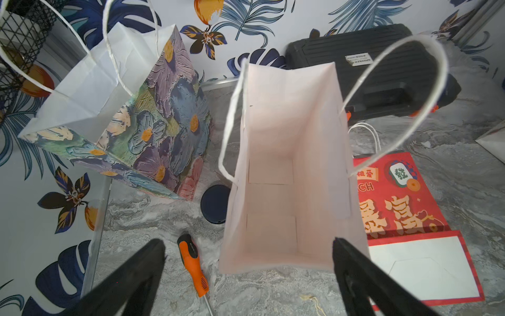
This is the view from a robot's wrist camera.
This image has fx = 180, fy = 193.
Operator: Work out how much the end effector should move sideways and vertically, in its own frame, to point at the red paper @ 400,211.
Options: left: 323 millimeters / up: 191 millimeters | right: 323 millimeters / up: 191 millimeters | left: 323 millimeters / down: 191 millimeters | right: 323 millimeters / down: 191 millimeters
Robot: right: 323 millimeters / down: 191 millimeters
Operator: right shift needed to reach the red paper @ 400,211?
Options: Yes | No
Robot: Yes
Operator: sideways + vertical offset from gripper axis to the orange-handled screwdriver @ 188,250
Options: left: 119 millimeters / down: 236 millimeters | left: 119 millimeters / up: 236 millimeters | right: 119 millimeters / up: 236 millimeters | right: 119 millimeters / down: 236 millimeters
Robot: left: 119 millimeters / down: 236 millimeters
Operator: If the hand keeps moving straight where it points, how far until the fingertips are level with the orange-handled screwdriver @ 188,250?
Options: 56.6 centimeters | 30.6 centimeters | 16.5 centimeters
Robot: 16.5 centimeters
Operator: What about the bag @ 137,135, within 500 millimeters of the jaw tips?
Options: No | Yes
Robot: Yes
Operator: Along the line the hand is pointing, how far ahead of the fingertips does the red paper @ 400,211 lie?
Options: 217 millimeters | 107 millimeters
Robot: 217 millimeters
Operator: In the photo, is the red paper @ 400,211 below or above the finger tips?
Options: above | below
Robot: above
